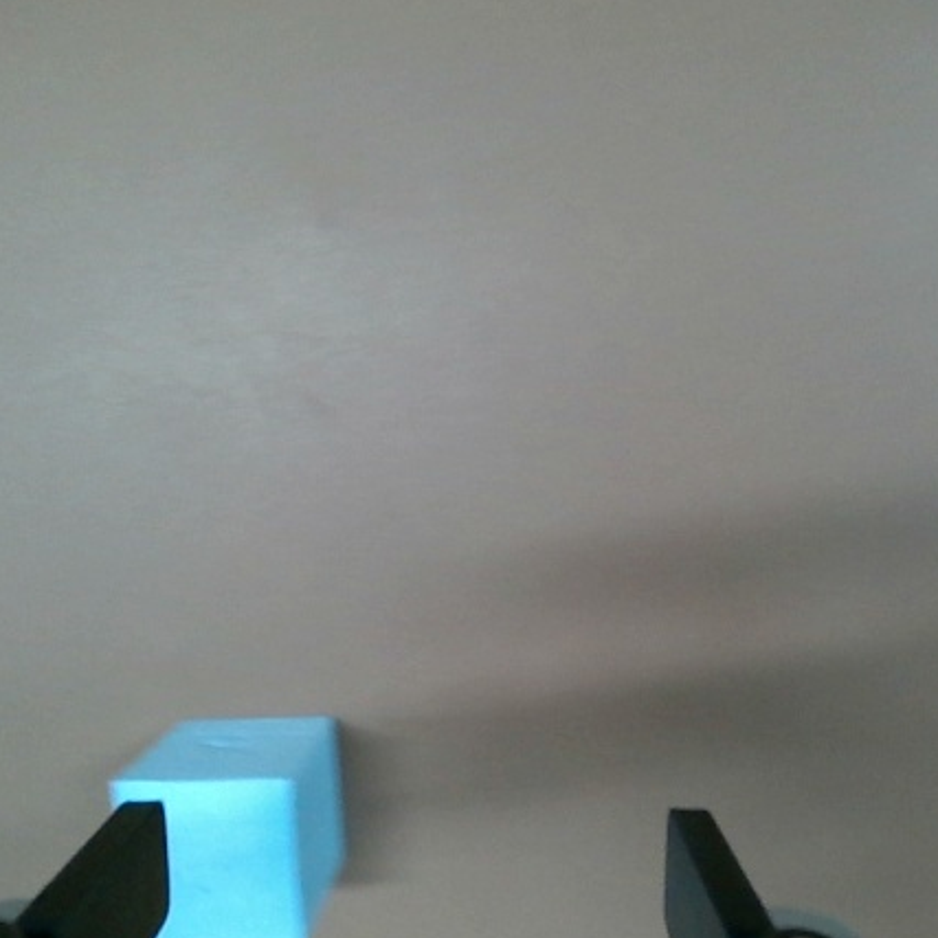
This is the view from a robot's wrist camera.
1. What's the straight-line gap from fingertip to the sky-blue block near 247,791? Roughly is fine.
13 centimetres from the fingertips.
